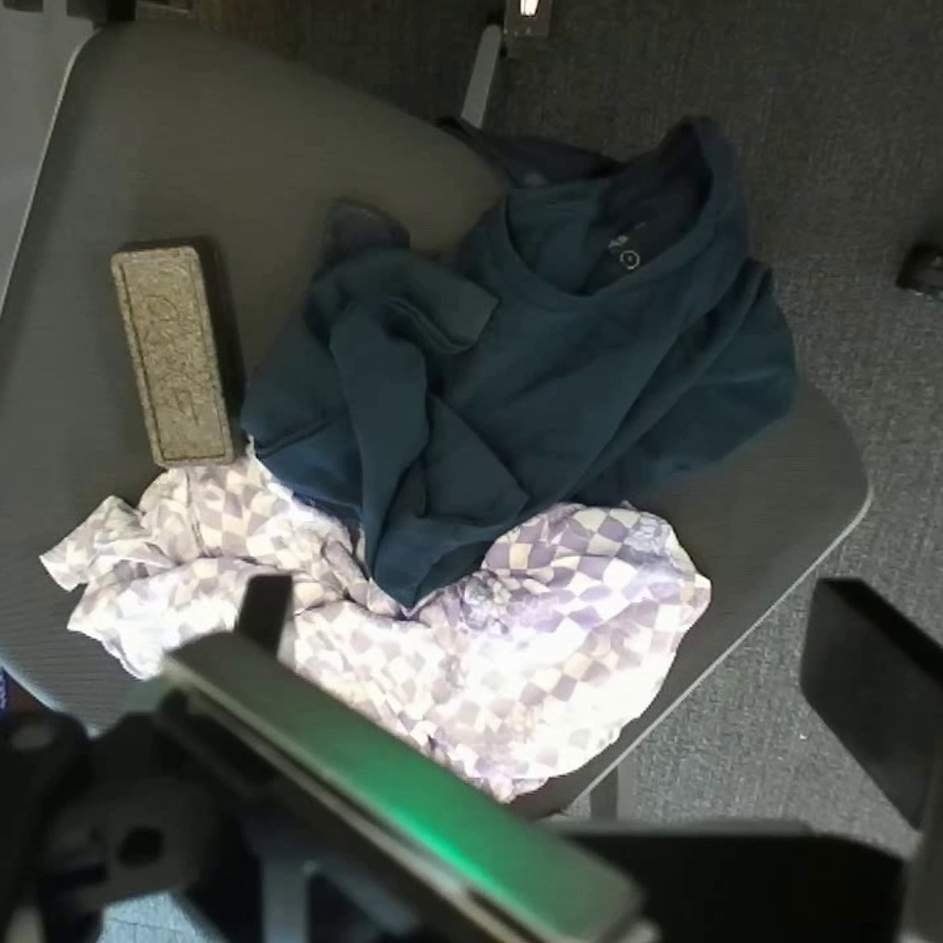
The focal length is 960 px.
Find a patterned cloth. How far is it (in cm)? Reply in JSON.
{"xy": [504, 672], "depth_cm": 55.7}
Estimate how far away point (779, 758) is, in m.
1.50
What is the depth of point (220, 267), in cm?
52.0
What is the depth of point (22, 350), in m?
0.56
